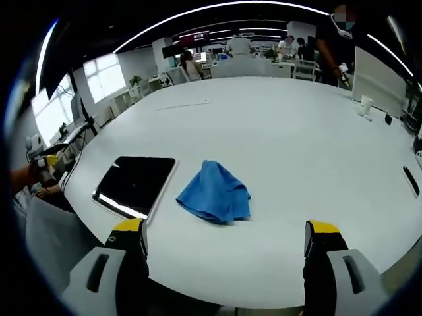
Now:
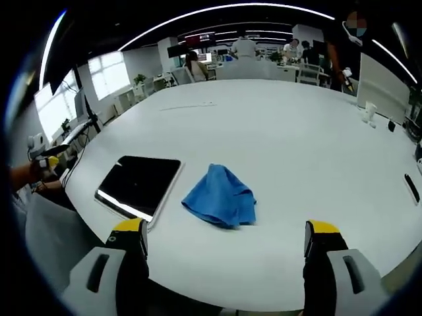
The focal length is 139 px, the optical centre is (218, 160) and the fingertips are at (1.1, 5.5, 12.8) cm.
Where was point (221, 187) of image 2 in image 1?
[214, 183]
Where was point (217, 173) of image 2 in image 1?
[211, 169]
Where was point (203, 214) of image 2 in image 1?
[197, 210]
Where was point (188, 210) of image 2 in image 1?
[182, 207]
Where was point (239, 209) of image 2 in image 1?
[232, 205]
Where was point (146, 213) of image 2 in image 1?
[144, 214]
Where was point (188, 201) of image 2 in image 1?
[183, 198]
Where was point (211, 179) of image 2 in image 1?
[205, 176]
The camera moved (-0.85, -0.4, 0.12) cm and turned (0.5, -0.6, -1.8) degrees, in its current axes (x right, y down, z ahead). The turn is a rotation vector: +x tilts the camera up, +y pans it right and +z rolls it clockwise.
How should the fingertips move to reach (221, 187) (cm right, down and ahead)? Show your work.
Same point in image 1: (214, 183)
Lens distortion: small
Without the rotation = (214, 183) rotated by (-0.5, 0.6, 1.8) degrees = (215, 184)
Shift in x = 215 − 221 = -6 px, too small to triangulate
Estimated depth ≈ 19.6 cm
Right of the camera = (x − centre x) × depth ÷ focal length = (221 − 218) × 19.6 ÷ 139 = 0.4 cm
Down from the camera = (y − centre y) × depth ÷ focal length = (187 − 160) × 19.6 ÷ 139 = 3.8 cm
From the fingertips = (right, down, depth) − fingertips = (0.4, 3.8, 19.6) − (1.1, 5.5, 12.8) = (-0.7, -1.7, 6.8) cm
Is that point where the fingertips would close? no
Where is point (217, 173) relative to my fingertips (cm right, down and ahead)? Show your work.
Same point in image 1: (211, 169)
Lens distortion: small
Without the rotation = (211, 169) rotated by (-0.5, 0.6, 1.8) degrees = (212, 170)
Shift in x = 212 − 217 = -5 px, too small to triangulate
Estimated depth ≈ 21.4 cm
Right of the camera = (x − centre x) × depth ÷ focal length = (217 − 218) × 21.4 ÷ 139 = -0.2 cm
Down from the camera = (y − centre y) × depth ÷ focal length = (173 − 160) × 21.4 ÷ 139 = 2.0 cm
From the fingertips = (right, down, depth) − fingertips = (-0.2, 2.0, 21.4) − (1.1, 5.5, 12.8) = (-1.3, -3.5, 8.6) cm
Is that point where the fingertips would close? no
